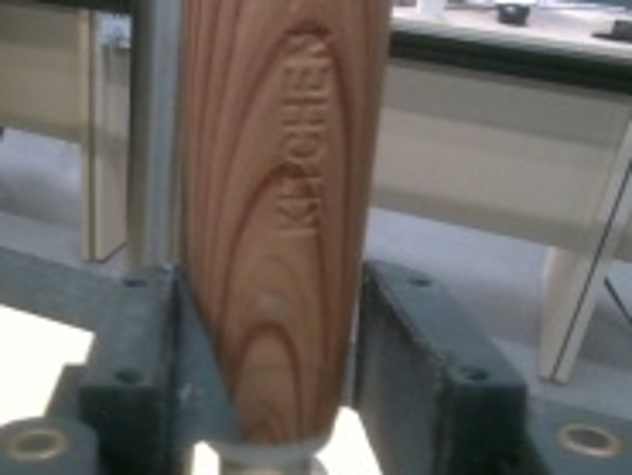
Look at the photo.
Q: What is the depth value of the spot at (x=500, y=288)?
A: I'd say 87.4 in.
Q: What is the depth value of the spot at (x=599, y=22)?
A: I'd say 65.9 in.
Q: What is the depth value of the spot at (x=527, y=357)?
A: I'd say 76.3 in.
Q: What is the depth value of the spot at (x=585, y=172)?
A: I'd say 63.7 in.
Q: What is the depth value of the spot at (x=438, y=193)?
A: I'd say 66.7 in.
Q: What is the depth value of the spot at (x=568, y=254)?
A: I'd say 72.3 in.
